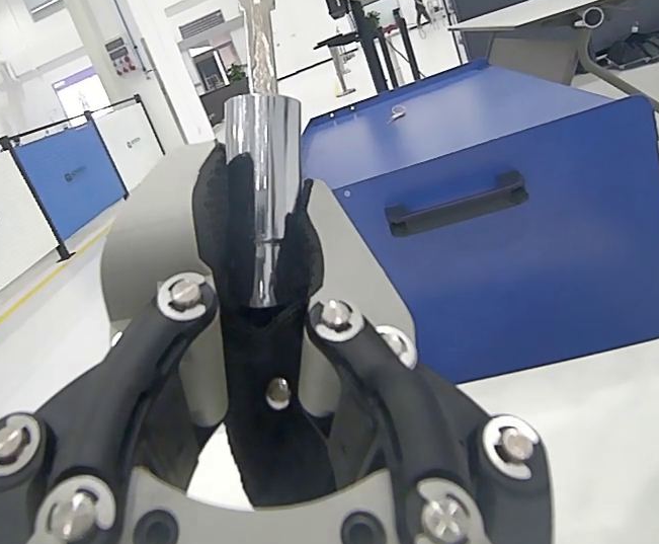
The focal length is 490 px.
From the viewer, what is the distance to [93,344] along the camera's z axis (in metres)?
2.366

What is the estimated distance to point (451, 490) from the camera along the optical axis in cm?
7.0

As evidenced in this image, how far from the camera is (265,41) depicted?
0.410 ft

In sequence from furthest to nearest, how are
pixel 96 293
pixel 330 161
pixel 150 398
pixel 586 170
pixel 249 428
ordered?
pixel 96 293 > pixel 330 161 > pixel 586 170 > pixel 249 428 > pixel 150 398

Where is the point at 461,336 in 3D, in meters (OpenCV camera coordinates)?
(0.145, 0.070, 0.577)

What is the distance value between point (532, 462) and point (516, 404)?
447mm

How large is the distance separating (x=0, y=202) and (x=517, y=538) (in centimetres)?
429.8

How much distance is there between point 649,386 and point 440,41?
5.336 meters

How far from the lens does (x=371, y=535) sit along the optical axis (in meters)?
0.067

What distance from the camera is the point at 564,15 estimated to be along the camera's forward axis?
195.4cm

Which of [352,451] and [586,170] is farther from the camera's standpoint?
[586,170]

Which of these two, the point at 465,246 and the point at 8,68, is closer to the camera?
the point at 465,246

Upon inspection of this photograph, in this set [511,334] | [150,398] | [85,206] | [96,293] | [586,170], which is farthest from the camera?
[85,206]

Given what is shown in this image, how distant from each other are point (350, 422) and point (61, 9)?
7.389 metres

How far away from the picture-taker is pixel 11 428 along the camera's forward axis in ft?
0.229

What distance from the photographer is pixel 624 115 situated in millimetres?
479

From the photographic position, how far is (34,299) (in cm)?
335.2

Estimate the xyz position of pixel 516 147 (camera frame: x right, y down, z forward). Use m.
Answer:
(0.188, -0.125, 0.497)

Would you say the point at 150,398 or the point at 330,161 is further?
the point at 330,161

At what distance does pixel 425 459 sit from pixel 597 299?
55.4 centimetres

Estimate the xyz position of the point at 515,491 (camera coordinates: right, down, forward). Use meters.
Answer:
(0.026, 0.030, 0.075)

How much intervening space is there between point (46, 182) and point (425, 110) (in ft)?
13.844

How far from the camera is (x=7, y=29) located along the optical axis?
18.476ft
